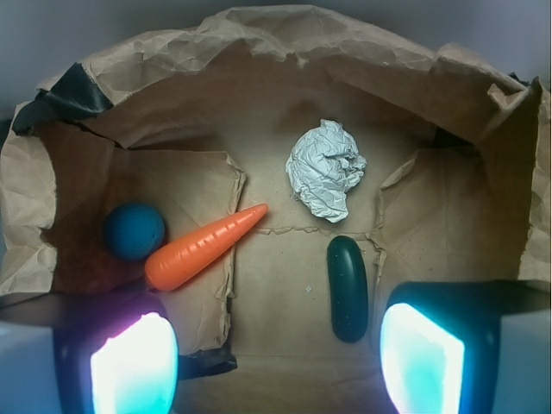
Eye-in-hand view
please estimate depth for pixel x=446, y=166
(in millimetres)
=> Around 194 mm.
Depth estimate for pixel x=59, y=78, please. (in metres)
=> Around 0.114 m.
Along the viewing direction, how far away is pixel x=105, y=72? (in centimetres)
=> Around 11.5 cm.
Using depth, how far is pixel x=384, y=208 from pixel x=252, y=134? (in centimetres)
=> Around 11.0 cm.
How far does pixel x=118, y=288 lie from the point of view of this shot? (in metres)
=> Around 0.205 m.
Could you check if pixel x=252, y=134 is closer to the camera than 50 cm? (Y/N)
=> Y.
